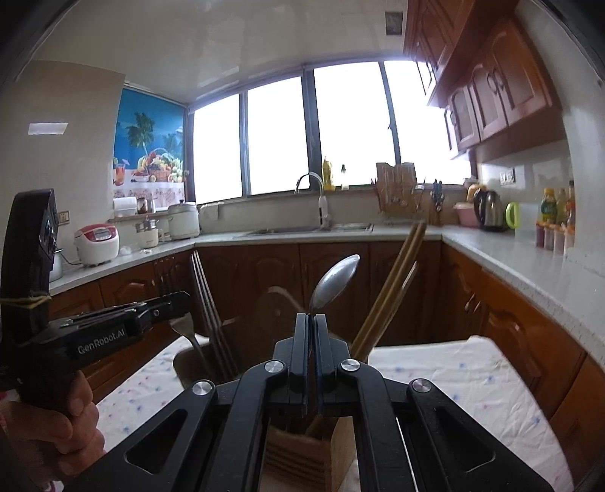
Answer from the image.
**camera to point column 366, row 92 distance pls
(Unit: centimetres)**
About 149.9 cm.

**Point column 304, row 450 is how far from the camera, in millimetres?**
About 112 mm.

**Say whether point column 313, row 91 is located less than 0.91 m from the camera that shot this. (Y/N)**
N.

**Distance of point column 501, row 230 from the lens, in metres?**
About 0.903 m.

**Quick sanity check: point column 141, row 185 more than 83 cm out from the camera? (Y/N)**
Y.

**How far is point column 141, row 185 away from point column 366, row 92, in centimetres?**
About 201.7 cm.

